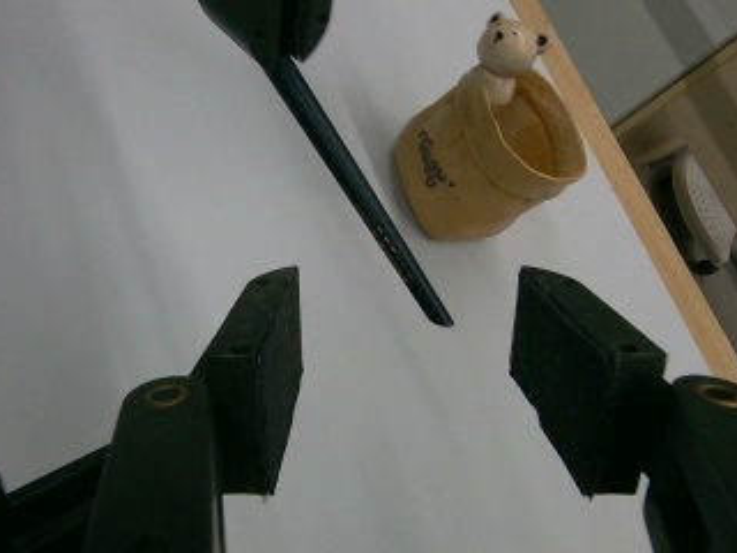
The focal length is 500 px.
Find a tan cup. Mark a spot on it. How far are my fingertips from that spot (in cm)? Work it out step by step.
Where the fingertips would meet: pixel (404, 305), depth ~ 11.2 cm
Tan cup: pixel (489, 160), depth ~ 23.7 cm
Ahead = object depth - fingertip depth = 23.7 - 11.2 = 12.5 cm
Right of the fingertips ~ 5.0 cm
Down from the fingertips ~ -6.1 cm
Straight-line distance = sqrt(ahead**2 + right**2 + down**2) = sqrt(12.5**2 + 5.0**2 + (-6.1)**2) = 14.8 cm
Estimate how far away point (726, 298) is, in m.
1.70
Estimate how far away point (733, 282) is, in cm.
176.9
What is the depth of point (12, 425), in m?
0.17
